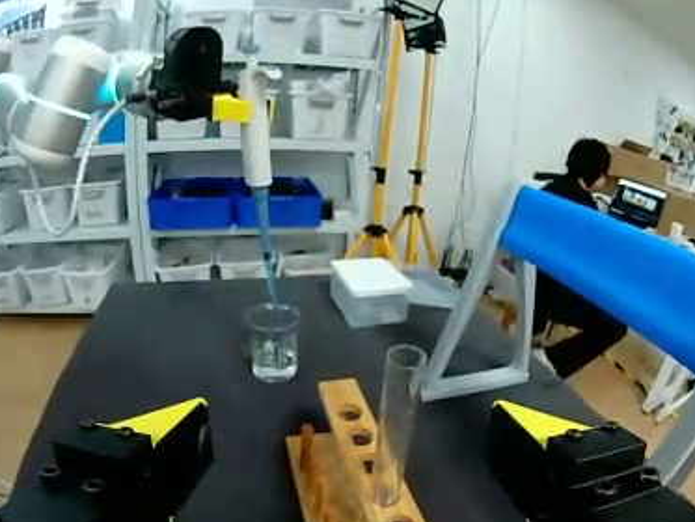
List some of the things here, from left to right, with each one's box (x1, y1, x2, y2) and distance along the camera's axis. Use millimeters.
- white storage bin: [20, 185, 73, 231], 1582 mm
- white storage bin: [76, 179, 127, 226], 1682 mm
- blue storage bin: [147, 177, 248, 231], 1705 mm
- white storage bin: [157, 239, 214, 282], 2044 mm
- white storage bin: [181, 9, 246, 56], 1557 mm
- white storage bin: [216, 239, 266, 280], 2163 mm
- blue storage bin: [235, 177, 324, 227], 1820 mm
- glass beaker: [246, 304, 298, 384], 437 mm
- white storage bin: [252, 9, 311, 62], 1598 mm
- white storage bin: [291, 89, 350, 140], 1758 mm
- white storage bin: [319, 11, 382, 58], 1642 mm
- white storage bin: [330, 257, 412, 328], 602 mm
- glass beaker: [373, 345, 427, 505], 187 mm

